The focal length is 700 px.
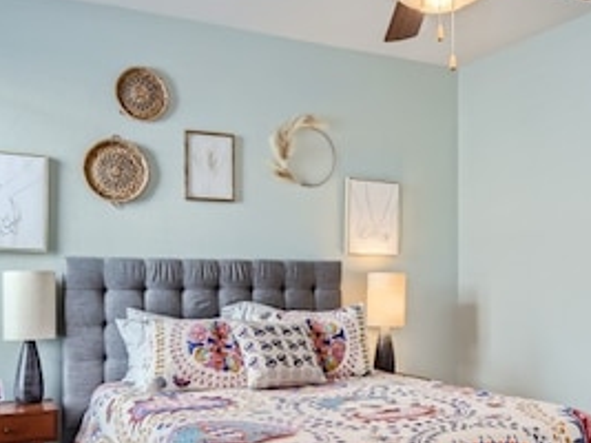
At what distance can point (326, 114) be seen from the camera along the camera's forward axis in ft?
15.5

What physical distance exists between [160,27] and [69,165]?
974 mm

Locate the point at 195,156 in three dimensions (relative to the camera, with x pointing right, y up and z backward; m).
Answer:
(-0.59, 0.38, -4.32)

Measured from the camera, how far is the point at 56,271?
395 centimetres

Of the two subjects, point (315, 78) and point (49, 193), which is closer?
point (49, 193)

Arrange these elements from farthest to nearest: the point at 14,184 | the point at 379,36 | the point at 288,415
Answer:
the point at 379,36 → the point at 14,184 → the point at 288,415

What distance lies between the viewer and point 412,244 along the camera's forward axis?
4.96 metres

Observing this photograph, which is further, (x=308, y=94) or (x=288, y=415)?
(x=308, y=94)

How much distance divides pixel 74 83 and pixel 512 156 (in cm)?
276

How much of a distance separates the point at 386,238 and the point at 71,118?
214 cm

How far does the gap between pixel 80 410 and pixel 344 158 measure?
230 centimetres

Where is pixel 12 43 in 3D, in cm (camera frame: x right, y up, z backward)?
(-150, 93, -395)

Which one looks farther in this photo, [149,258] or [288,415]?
[149,258]

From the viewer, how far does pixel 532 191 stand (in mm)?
4497

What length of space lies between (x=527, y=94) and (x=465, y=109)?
0.62 meters

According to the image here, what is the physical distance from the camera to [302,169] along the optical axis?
4.63 m

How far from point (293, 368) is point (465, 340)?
2009 millimetres

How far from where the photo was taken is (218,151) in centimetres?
437

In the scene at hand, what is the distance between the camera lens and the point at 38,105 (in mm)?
3979

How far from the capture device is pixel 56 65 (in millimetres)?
4030

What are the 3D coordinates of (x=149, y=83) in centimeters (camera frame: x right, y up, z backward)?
(-84, 78, -422)

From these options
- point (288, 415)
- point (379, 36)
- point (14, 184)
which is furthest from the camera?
point (379, 36)

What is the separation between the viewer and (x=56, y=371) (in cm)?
386
